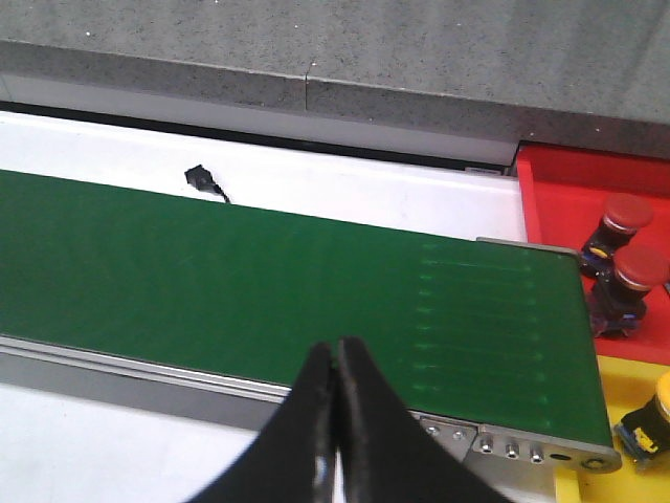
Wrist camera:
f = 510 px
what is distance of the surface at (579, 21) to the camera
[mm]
611
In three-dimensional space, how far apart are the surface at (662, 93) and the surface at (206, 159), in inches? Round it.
18
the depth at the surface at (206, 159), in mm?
570
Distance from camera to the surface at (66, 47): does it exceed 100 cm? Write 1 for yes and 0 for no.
0
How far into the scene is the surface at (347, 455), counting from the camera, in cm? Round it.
8
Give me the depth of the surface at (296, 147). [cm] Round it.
59
